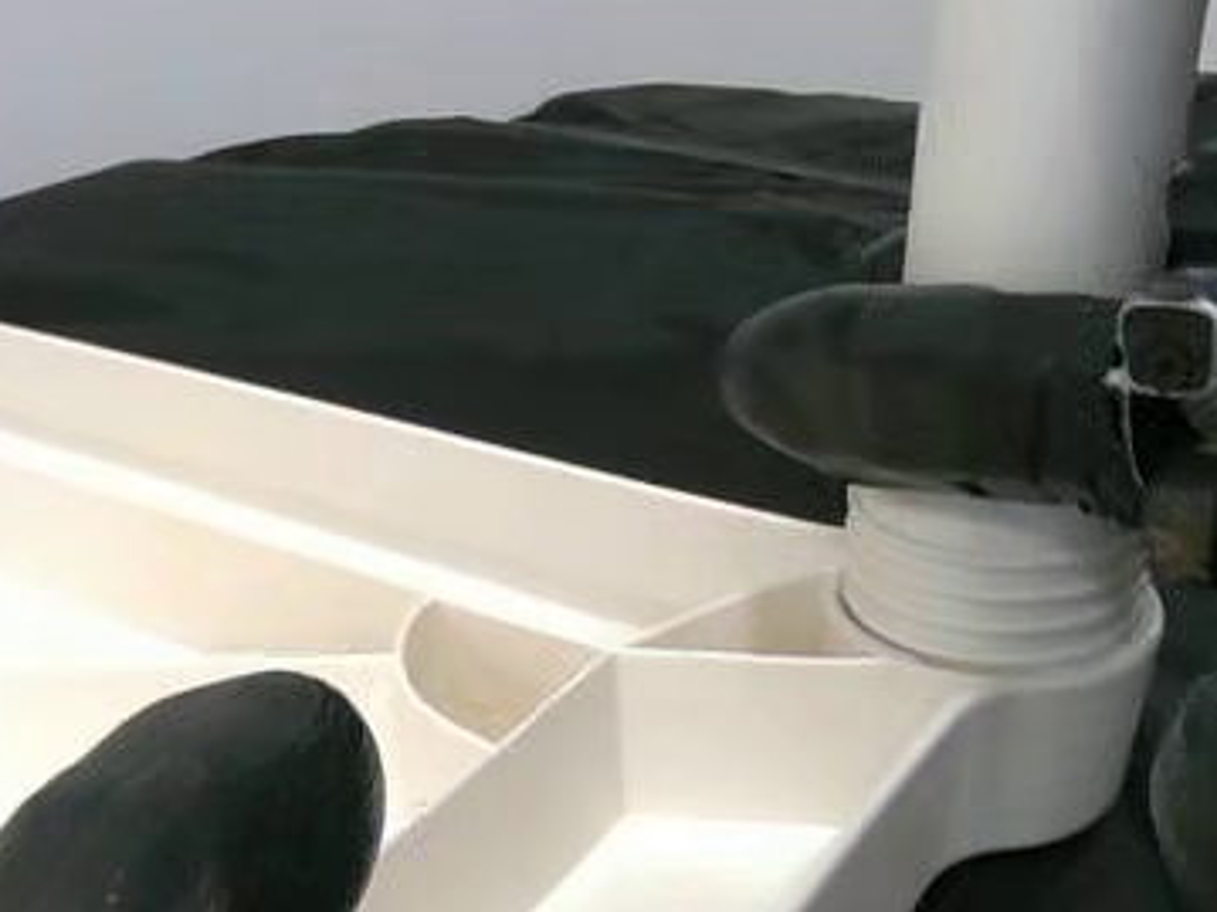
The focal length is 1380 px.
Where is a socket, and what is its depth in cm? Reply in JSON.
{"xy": [1001, 595], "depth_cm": 20.7}
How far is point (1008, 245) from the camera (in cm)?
18.6
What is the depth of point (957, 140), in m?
0.19
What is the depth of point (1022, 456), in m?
0.18
